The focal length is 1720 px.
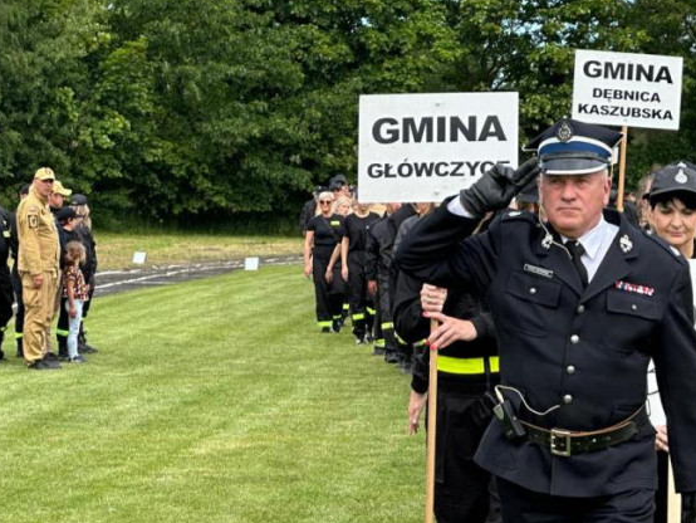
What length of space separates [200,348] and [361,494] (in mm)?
10689

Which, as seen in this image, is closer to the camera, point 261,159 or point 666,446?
point 666,446

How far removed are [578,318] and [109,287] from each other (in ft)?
102

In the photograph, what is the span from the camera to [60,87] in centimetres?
6733

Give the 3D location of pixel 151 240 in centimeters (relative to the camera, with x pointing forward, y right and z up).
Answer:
(6115, -692, 72)

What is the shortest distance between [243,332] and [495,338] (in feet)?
58.3

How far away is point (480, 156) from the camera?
941 cm

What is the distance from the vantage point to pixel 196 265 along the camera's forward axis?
153 feet

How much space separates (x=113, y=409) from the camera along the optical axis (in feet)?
51.7

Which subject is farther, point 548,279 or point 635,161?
point 635,161

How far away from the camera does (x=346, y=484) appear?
11677mm

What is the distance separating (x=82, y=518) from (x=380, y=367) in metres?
9.31

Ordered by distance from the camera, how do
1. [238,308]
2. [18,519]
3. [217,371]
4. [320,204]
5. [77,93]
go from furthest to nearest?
1. [77,93]
2. [238,308]
3. [320,204]
4. [217,371]
5. [18,519]

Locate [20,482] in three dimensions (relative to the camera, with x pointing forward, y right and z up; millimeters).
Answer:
(11775, -2223, -1500)

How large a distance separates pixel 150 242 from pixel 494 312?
180 feet

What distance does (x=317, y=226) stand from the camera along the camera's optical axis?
24692 millimetres

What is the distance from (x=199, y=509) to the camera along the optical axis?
1076 cm

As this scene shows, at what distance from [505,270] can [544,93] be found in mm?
65559

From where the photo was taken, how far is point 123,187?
7123cm

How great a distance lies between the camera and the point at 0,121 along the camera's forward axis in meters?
65.6

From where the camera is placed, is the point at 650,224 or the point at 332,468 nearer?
the point at 650,224

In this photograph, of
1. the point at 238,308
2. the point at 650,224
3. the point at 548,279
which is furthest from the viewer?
the point at 238,308

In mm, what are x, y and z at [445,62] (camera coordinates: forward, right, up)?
(70860, 4001, 8166)
